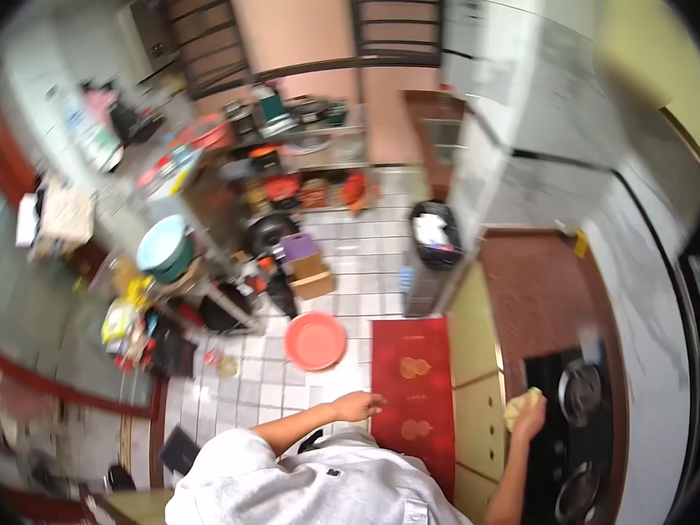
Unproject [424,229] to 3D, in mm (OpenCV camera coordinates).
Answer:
(313, -138, 1101)

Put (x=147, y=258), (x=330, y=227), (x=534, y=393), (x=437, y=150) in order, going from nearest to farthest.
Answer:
(x=534, y=393) < (x=147, y=258) < (x=437, y=150) < (x=330, y=227)

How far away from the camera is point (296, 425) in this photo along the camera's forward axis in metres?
0.436

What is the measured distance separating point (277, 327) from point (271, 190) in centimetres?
95.3

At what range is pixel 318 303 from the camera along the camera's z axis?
1.628 m

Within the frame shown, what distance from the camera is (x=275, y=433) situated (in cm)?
40.1

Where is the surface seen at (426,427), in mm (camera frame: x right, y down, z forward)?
(404, 866, 1184)

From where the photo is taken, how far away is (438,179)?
1.257 meters

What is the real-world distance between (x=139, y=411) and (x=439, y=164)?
2302 millimetres

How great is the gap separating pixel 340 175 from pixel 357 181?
12.6 centimetres

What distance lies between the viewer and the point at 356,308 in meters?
1.613

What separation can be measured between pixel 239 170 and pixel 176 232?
0.902m

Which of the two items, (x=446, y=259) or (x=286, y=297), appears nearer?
(x=446, y=259)

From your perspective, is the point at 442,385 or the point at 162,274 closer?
the point at 162,274

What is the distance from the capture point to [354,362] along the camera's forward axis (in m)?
1.511

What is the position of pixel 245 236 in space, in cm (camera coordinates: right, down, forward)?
(-78.3, -19.7, 190.4)

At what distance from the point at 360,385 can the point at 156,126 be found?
1.953 meters

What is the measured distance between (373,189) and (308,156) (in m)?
0.499

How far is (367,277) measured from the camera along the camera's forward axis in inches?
70.20

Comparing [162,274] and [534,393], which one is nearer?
[534,393]

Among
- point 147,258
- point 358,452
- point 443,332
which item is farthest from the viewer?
point 443,332

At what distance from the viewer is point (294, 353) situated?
138.2cm

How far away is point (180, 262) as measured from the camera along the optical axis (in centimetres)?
95.2
